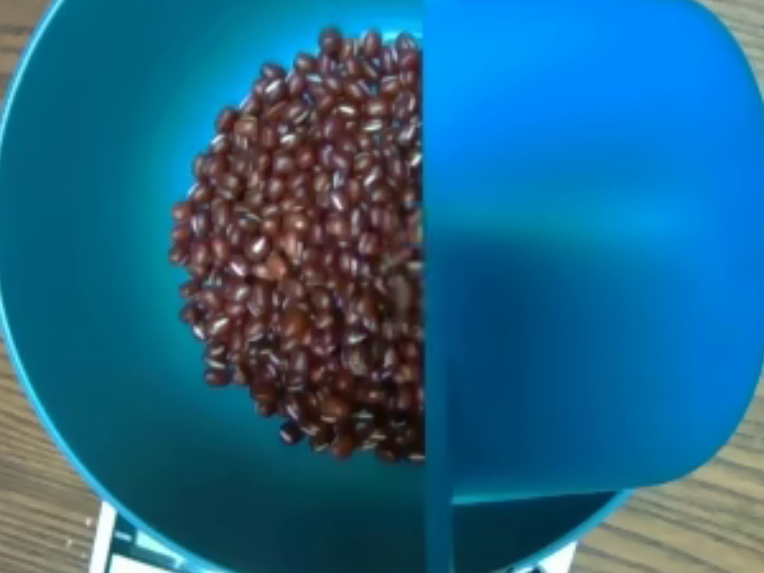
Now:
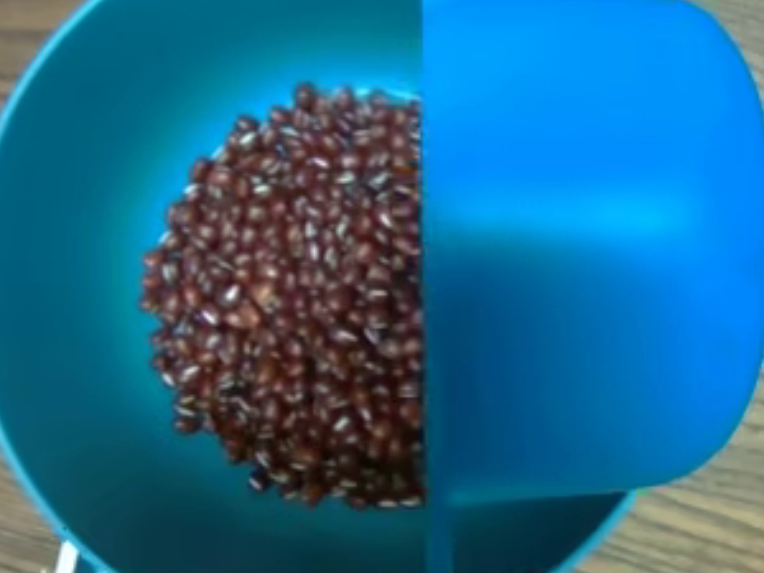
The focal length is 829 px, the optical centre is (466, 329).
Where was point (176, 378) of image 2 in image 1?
[207, 330]
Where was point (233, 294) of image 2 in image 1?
[260, 245]
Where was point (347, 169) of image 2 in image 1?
[374, 117]
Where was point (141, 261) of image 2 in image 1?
[170, 212]
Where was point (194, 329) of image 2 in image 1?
[223, 282]
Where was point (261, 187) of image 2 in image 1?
[287, 136]
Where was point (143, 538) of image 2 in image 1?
[173, 489]
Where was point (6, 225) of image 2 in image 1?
[30, 176]
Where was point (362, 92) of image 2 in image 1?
[389, 37]
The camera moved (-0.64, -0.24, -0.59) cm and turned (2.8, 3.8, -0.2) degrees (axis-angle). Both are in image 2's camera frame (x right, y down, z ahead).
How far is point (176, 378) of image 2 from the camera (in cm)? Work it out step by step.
In image 1: (207, 330)
Lens distortion: small
With the camera's turn undone = (207, 330) rotated by (-2.8, -3.8, 0.2) degrees = (145, 370)
Shift in x = 145 - 176 = -31 px
Pixels from centre = 145 - 466 = -321 px
Depth = (focal length × move right - pixels from centre × move ahead) / shift = (829 × (-0.64) - (-321) × (-0.59)) / (-31) = (-530.56 - 189.39) / (-31) = -719.95 / (-31) = 23.2 cm
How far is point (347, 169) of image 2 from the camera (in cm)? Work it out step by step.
In image 1: (374, 117)
Lens distortion: small
With the camera's turn undone = (374, 117) rotated by (-2.8, -3.8, 0.2) degrees = (320, 157)
Shift in x = 320 - 347 = -27 px
Pixels from centre = 320 - 466 = -146 px
Depth = (focal length × move right - pixels from centre × move ahead) / shift = (829 × (-0.64) - (-146) × (-0.59)) / (-27) = (-530.56 - 86.14) / (-27) = -616.7 / (-27) = 22.8 cm
